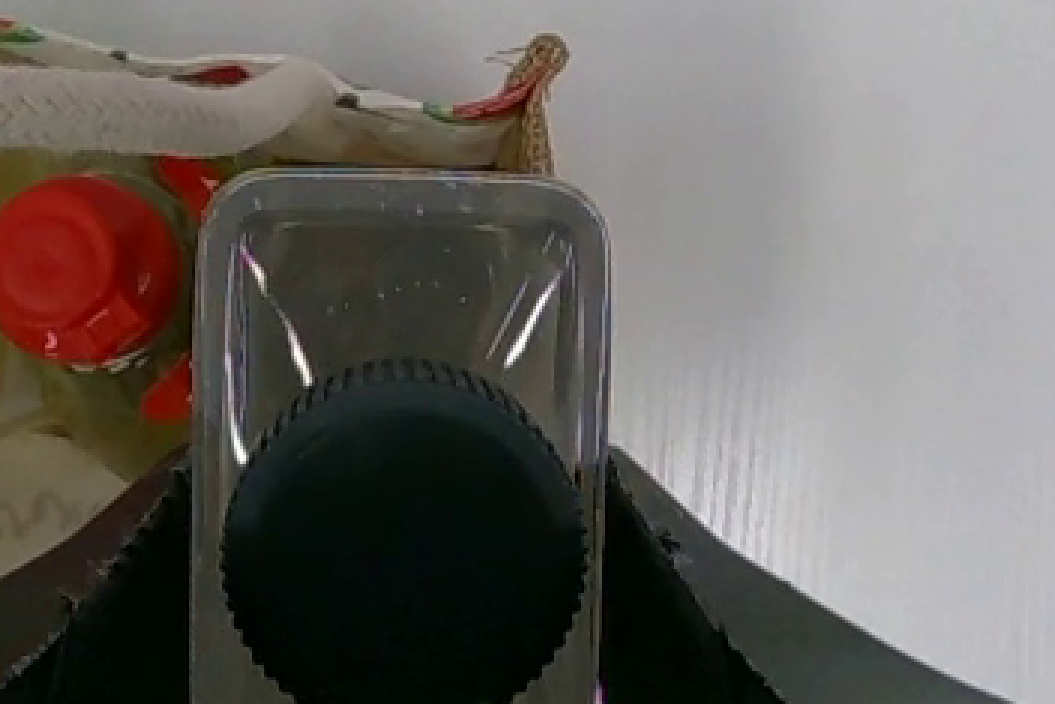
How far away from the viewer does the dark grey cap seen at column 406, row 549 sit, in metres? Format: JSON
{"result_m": 0.110}
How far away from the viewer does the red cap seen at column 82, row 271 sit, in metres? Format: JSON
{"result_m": 0.170}
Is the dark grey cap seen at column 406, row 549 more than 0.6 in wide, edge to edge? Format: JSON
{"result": true}
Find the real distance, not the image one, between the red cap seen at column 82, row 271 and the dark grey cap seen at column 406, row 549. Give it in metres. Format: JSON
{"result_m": 0.082}
